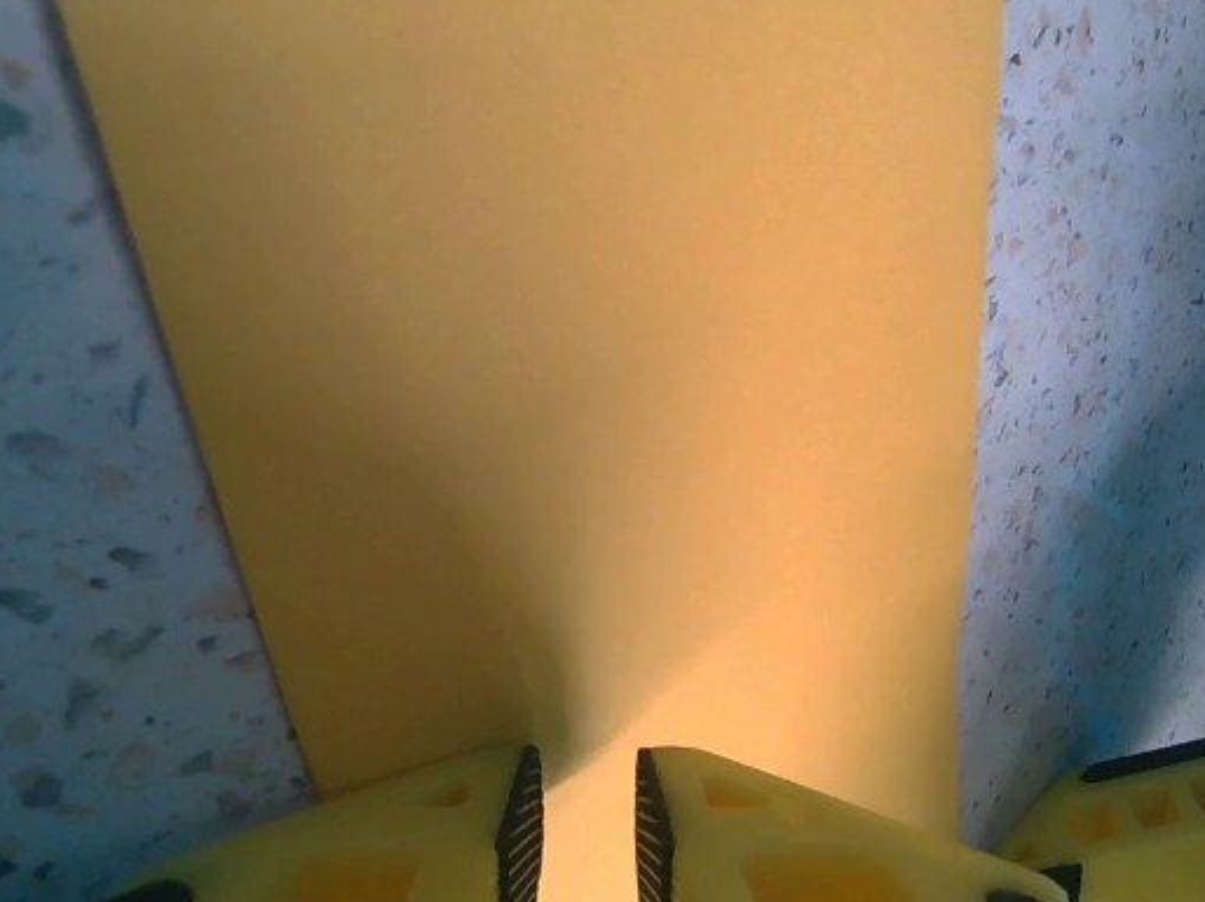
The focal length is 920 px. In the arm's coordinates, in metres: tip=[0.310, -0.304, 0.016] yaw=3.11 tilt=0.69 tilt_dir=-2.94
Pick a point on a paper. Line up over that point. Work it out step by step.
Paper: pixel (556, 216)
Where the gripper would land: (559, 767)
Offset right in the image: about 0.000 m
Offset up in the image: about 0.057 m
Image right, in the arm's axes = (cos(yaw), sin(yaw)) = (cos(3.11), sin(3.11)) = (-1.000, 0.032)
Image up, in the arm's axes = (-sin(yaw), cos(yaw)) = (-0.032, -1.000)
Move = offset right * image right + offset up * image up = 0.000 * (-1.000, 0.032) + 0.057 * (-0.032, -1.000) = (-0.002, -0.057) m
Target = tip + move = (0.310, -0.304) + (-0.002, -0.057) = (0.308, -0.361) m
Length of the move = sqrt((-0.002)^2 + (-0.057)^2) = 0.057 m
Lined up before moving (within 0.02 m)? 0.057 >= 0.02, so no
